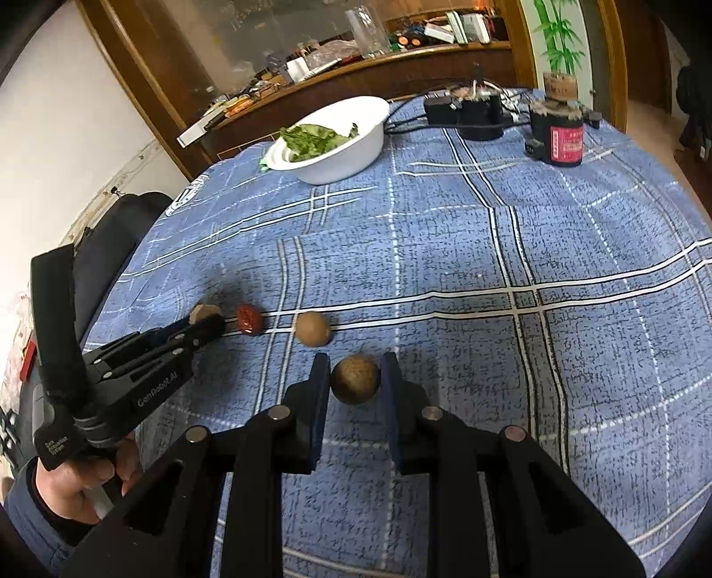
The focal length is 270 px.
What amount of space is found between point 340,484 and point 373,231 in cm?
14.7

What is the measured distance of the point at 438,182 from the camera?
0.195m

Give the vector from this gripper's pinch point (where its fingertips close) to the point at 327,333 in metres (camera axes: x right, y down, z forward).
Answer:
(-0.015, -0.014, 0.020)

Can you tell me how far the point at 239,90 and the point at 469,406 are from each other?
115.7 centimetres

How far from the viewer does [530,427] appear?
0.088m

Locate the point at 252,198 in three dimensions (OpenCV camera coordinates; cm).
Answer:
(-12.9, -12.1, 31.9)

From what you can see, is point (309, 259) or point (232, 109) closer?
point (309, 259)

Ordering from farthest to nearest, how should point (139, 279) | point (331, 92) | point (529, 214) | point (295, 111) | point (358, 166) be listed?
point (295, 111) → point (331, 92) → point (139, 279) → point (358, 166) → point (529, 214)

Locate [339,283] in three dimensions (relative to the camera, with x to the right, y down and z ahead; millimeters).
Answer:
(-9, -6, 178)

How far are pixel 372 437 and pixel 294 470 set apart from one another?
2.38 inches

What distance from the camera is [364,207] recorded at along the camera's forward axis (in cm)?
19.9

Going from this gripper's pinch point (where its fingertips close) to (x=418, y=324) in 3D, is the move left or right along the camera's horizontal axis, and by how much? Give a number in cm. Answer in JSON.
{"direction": "right", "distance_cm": 3.3}

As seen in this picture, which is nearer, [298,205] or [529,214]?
[529,214]

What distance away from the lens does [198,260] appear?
0.279 metres

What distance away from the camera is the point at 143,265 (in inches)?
14.43

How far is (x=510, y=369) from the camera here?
10.7cm

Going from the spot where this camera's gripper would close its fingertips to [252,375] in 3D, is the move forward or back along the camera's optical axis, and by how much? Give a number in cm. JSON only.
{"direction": "forward", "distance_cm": 3.0}

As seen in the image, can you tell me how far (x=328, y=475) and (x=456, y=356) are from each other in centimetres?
8.4

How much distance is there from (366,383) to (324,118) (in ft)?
0.996

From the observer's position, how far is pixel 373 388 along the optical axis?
0.351 feet

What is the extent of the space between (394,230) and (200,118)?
44.17 inches

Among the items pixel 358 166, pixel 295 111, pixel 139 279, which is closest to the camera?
pixel 358 166

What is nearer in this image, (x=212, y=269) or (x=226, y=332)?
(x=226, y=332)

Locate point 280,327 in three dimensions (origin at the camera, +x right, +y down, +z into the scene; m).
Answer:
(-0.047, 0.022, 0.173)

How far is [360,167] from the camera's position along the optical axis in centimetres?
24.6

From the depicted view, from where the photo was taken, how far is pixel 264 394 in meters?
0.149

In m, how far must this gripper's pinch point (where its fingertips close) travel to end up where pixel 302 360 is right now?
0.039
